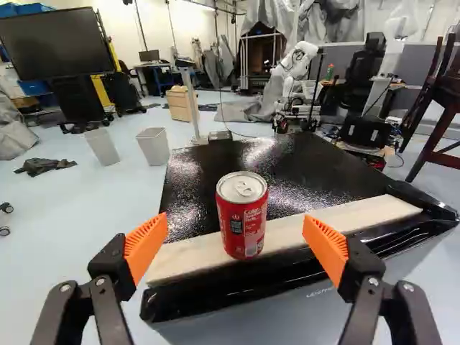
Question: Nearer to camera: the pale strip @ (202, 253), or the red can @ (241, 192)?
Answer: the red can

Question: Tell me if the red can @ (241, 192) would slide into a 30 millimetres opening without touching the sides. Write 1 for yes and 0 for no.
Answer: 0

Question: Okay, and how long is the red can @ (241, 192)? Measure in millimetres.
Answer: 112 millimetres

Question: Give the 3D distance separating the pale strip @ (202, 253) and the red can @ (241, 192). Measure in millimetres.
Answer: 126 millimetres

